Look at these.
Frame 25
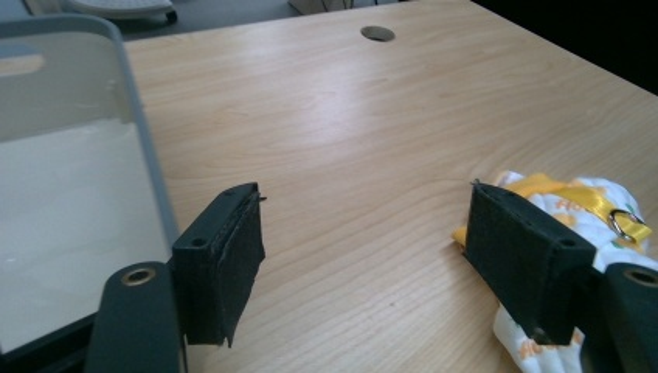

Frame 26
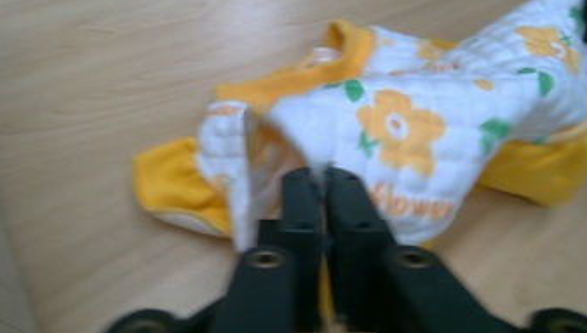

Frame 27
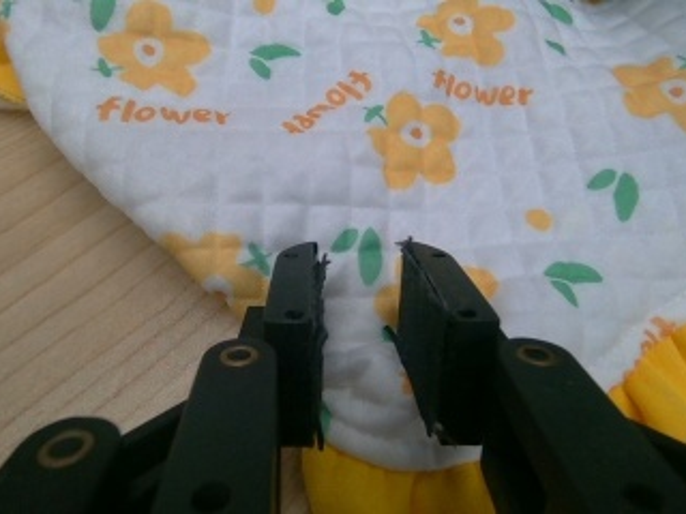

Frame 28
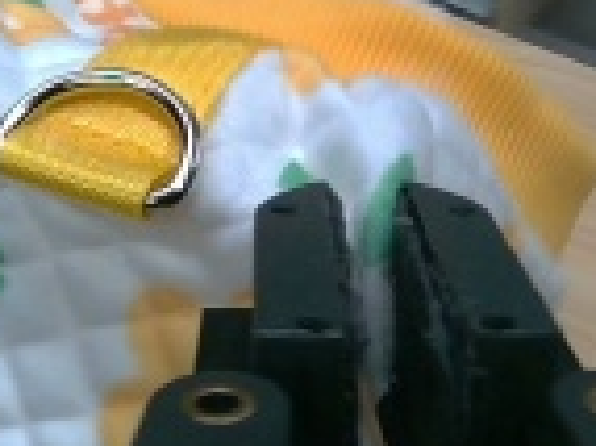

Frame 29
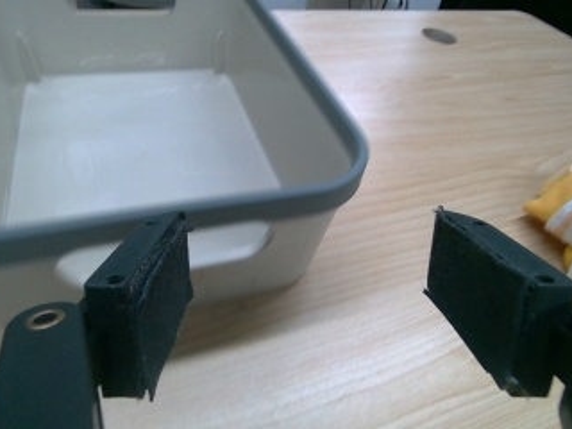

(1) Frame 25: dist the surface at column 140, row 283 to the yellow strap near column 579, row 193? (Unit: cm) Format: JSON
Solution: {"estimate_cm": 23.9}
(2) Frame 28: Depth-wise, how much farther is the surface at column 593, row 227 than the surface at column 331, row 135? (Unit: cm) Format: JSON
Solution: {"estimate_cm": 25.8}
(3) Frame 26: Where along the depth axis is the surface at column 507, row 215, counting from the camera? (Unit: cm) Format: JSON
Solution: {"estimate_cm": 21.5}
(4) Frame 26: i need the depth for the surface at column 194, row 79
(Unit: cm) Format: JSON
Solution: {"estimate_cm": 24.1}
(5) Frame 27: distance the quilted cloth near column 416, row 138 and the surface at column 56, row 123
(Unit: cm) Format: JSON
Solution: {"estimate_cm": 9.3}
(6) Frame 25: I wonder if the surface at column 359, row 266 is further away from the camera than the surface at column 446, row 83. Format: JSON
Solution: {"estimate": false}
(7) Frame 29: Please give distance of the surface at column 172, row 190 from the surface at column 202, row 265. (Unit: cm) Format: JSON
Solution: {"estimate_cm": 10.4}
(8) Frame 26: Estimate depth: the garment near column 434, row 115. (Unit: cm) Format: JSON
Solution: {"estimate_cm": 13.3}
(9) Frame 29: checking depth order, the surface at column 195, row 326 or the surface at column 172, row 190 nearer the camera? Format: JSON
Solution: {"estimate": "surface at column 195, row 326"}
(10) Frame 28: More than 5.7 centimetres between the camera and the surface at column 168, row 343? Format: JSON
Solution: {"estimate": true}
